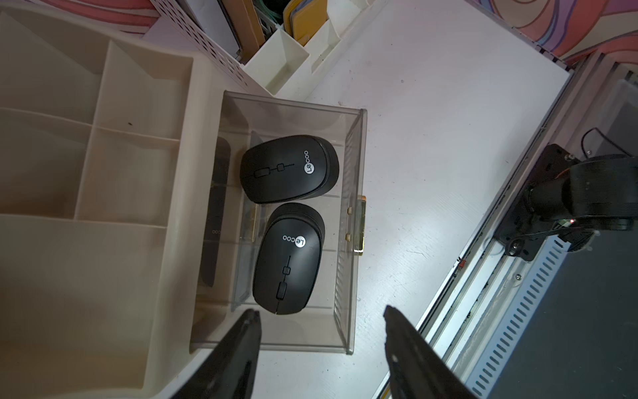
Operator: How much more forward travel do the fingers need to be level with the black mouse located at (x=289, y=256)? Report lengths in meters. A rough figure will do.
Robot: 0.10 m
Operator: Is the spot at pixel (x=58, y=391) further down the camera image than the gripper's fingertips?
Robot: Yes
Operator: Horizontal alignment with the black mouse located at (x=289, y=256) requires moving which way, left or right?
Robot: Left
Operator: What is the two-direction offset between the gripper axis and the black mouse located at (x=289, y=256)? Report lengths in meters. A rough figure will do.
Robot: Left: 0.03 m and down: 0.06 m
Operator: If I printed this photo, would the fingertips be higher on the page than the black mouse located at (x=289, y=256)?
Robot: No
